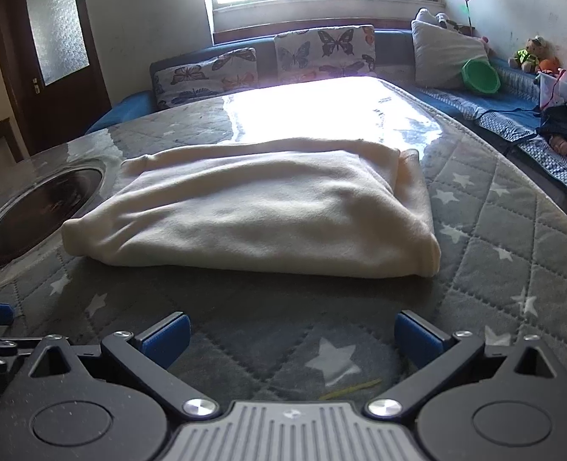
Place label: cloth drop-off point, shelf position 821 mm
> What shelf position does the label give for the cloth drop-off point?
821 mm
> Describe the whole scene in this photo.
A gripper with two jaws faces a grey, star-patterned surface with a folded cream cloth lying on it. Behind it is a blue sofa with cushions, with a door at the left and some toys at the far right. Light reflects off the far part of the surface.
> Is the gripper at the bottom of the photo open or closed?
It is open.
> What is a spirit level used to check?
A spirit level is used to check whether a surface is perfectly horizontal or vertical.
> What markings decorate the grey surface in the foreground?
It has pale star shapes scattered across it, along with a quilted-looking pattern of lines.
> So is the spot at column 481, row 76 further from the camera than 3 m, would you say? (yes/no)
No.
